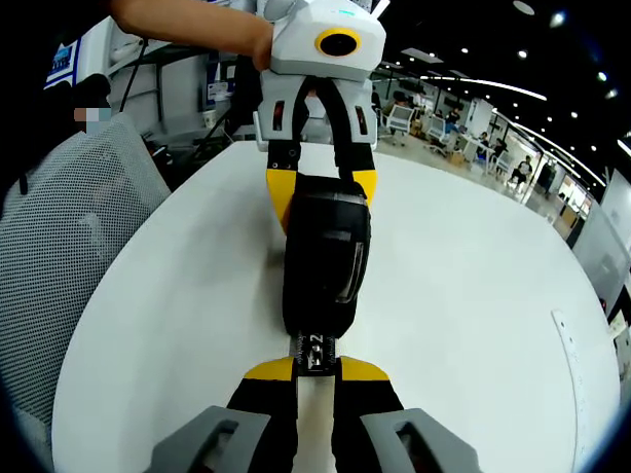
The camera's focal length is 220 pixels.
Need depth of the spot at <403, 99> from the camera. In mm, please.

It's about 3439 millimetres away.

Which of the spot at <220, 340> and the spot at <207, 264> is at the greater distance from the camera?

Probably the spot at <207, 264>.

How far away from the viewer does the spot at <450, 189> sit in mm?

Close to 403 millimetres.

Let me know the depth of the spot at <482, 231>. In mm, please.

The spot at <482, 231> sits about 287 millimetres away.

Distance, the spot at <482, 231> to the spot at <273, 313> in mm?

~346 millimetres

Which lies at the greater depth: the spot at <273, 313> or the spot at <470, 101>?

I'd go with the spot at <470, 101>.

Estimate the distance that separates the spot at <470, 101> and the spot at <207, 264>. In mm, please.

Roughly 6085 millimetres in a straight line.

